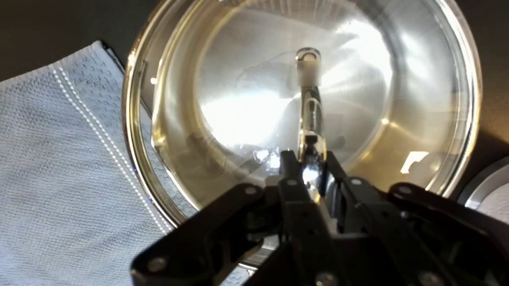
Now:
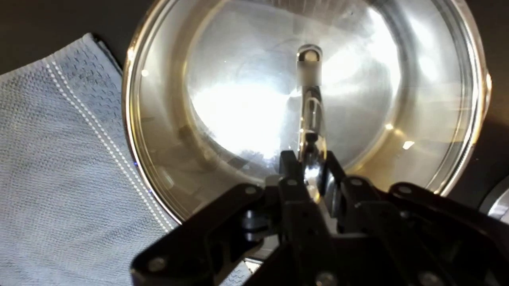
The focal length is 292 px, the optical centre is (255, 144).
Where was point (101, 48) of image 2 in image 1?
[109, 55]
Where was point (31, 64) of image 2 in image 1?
[37, 70]
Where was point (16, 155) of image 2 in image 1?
[14, 160]
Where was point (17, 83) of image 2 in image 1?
[22, 88]
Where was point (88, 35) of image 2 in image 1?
[97, 42]
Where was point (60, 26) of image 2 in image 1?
[69, 34]
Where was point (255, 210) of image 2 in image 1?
on the gripper
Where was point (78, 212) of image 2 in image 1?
[77, 218]
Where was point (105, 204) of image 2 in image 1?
[105, 209]
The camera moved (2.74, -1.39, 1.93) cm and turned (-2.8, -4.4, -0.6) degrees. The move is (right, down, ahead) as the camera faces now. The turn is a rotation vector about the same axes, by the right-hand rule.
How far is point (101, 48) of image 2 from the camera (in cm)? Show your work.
Same point in image 1: (109, 55)
Lens distortion: small
Without the rotation = (109, 55) rotated by (2.8, 4.4, 0.6) degrees = (135, 41)
Shift in x = 135 - 101 = 34 px
Pixels from centre = 135 - 255 = -120 px
Depth = (focal length × move right - pixels from centre × move ahead) / shift = (292 × 2.74 - (-120) × 1.93) / 34 = (800.08 - (-231.6)) / 34 = 1031.68 / 34 = 30.3 cm
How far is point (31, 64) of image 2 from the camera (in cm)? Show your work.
Same point in image 1: (37, 70)
Lens distortion: small
Without the rotation = (37, 70) rotated by (2.8, 4.4, 0.6) degrees = (68, 57)
Shift in x = 68 - 31 = 37 px
Pixels from centre = 68 - 255 = -187 px
Depth = (focal length × move right - pixels from centre × move ahead) / shift = (292 × 2.74 - (-187) × 1.93) / 37 = (800.08 - (-360.91)) / 37 = 1160.99 / 37 = 31.4 cm
